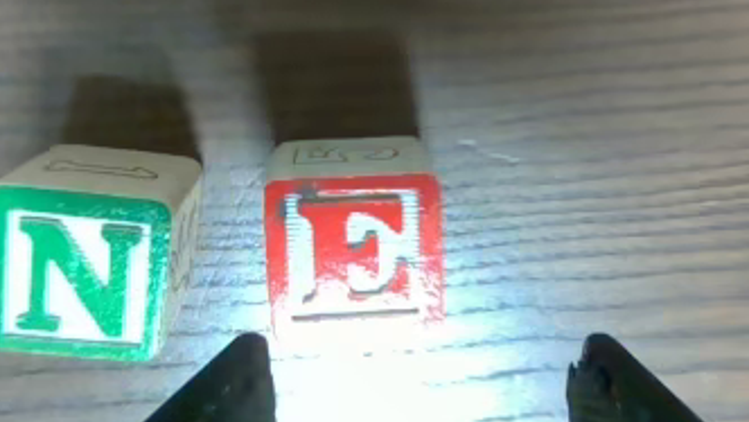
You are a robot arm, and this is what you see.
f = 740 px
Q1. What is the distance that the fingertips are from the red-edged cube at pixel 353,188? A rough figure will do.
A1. 4 centimetres

